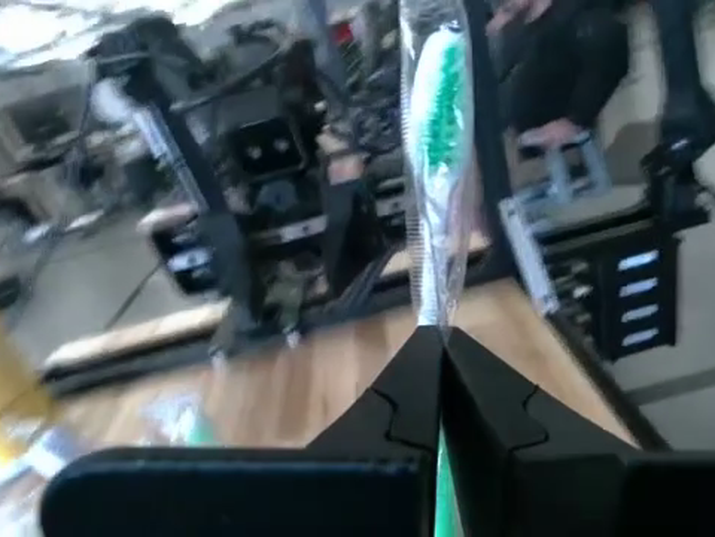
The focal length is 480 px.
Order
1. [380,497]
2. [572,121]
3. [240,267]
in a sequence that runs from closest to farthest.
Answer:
[380,497]
[240,267]
[572,121]

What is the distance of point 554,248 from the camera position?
643 mm

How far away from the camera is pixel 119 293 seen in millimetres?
3731

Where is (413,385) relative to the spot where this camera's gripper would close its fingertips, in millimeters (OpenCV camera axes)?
(-9, -2, -33)

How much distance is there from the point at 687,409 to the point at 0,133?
573.8 centimetres

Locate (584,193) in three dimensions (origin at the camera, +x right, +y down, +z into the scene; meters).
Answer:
(0.925, -0.306, 1.897)

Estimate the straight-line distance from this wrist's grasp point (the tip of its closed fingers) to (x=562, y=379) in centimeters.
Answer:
40.4

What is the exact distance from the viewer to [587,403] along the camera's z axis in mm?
421

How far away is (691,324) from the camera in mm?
1644

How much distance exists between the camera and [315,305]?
2.300 feet

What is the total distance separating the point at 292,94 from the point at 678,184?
542 millimetres

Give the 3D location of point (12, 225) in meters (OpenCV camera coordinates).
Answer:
(-3.164, -0.391, 4.645)

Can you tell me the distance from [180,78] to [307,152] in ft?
0.79

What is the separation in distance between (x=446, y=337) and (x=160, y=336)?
0.75 meters

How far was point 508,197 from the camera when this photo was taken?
594 millimetres

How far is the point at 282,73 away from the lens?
0.33 meters

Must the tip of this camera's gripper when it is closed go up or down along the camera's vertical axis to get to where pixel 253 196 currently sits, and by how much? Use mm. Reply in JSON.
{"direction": "up", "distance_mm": 67}

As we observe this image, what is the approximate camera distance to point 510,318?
0.57 metres

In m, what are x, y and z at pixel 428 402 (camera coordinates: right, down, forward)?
(0.010, 0.019, 0.070)

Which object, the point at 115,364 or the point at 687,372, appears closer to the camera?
the point at 115,364

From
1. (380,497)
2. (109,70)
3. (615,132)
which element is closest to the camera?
(380,497)

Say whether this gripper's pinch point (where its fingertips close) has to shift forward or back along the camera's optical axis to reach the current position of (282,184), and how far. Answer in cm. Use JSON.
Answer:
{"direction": "forward", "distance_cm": 21.0}

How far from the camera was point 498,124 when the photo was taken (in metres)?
0.56

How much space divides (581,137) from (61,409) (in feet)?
5.91

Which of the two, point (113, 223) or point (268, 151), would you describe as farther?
point (113, 223)

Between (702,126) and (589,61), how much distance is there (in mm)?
1264
